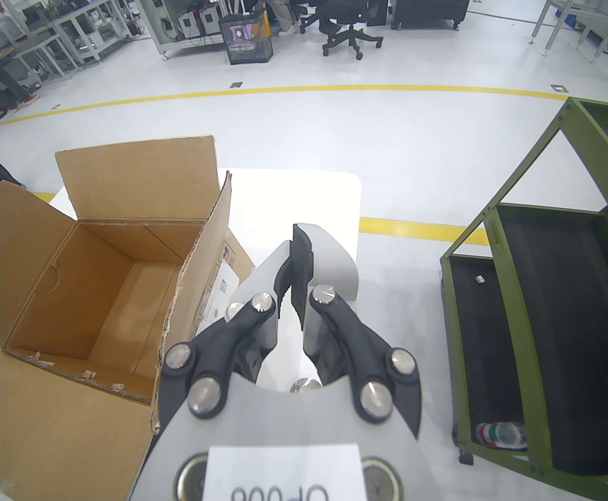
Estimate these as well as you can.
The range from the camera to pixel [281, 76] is 2.21 meters.
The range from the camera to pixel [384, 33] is 2.48 meters.
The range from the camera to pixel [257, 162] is 1.58 meters.
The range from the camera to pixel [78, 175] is 0.38 meters.
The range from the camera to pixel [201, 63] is 2.63 meters.
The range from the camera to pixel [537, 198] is 1.14 meters.
